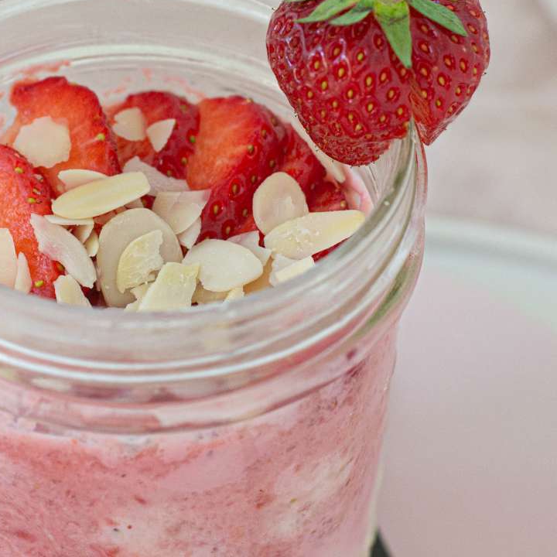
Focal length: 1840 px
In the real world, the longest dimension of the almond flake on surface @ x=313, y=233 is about 0.6 inches.
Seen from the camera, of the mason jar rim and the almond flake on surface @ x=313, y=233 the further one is the almond flake on surface.
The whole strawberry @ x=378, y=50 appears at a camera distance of 10.6 inches.
